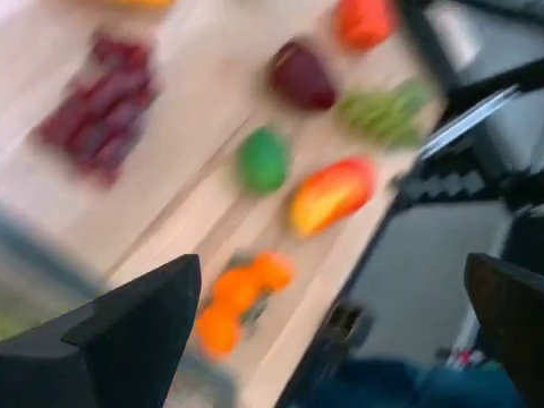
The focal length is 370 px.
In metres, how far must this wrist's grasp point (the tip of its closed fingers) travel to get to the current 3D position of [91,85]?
0.270

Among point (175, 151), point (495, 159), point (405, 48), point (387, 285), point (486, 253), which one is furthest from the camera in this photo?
point (486, 253)

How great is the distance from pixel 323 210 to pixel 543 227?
7.834 feet

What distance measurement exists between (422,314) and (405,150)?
62.05 inches

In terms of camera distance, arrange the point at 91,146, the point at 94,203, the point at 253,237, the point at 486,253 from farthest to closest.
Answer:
1. the point at 486,253
2. the point at 253,237
3. the point at 94,203
4. the point at 91,146

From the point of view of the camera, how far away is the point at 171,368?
0.091m

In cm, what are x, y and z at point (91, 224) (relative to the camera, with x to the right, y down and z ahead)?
(-15.1, 1.8, 31.8)

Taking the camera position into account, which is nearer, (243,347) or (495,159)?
(243,347)

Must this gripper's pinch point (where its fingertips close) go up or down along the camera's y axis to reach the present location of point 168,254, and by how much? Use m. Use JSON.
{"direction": "down", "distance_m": 0.027}

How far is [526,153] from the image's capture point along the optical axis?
8.490 ft

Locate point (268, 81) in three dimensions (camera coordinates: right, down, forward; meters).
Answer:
(-0.004, -0.140, 0.420)

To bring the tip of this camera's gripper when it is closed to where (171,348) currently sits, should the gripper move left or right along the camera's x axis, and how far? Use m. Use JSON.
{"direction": "left", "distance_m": 0.042}

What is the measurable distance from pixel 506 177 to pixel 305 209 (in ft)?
1.669

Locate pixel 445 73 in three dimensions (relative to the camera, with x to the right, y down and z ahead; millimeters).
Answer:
(291, -219, 595)

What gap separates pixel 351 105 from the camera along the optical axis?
0.456m

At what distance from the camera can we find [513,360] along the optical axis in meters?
0.081

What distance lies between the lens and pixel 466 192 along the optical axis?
715 mm

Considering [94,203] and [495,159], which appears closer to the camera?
[94,203]

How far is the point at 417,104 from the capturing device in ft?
1.593

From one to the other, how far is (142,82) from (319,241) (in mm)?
261

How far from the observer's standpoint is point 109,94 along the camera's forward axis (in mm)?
291

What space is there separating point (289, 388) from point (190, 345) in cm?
13.5

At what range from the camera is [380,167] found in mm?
515

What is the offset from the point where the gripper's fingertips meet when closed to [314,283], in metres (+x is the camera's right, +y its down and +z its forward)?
(0.034, 0.076, 0.332)

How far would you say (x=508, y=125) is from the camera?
246.0 centimetres

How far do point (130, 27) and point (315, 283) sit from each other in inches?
13.01

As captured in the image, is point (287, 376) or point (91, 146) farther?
point (287, 376)
